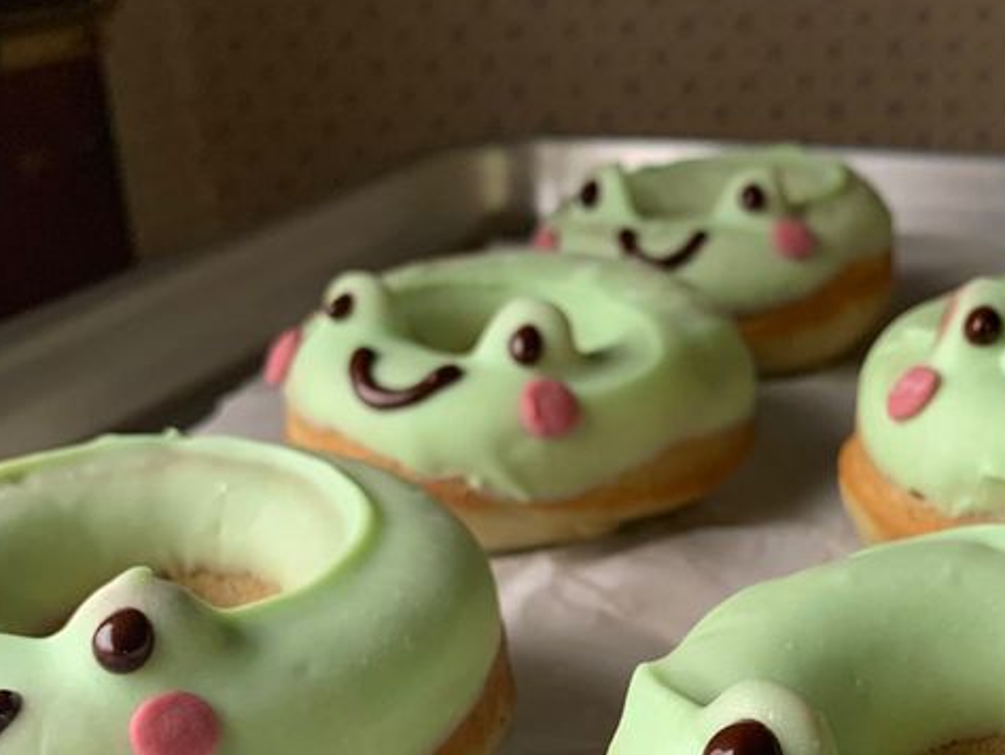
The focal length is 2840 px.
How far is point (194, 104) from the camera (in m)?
0.658
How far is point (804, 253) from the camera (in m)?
0.519
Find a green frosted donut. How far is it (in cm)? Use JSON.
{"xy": [518, 376], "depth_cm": 45.4}
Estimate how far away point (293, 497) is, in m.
0.406
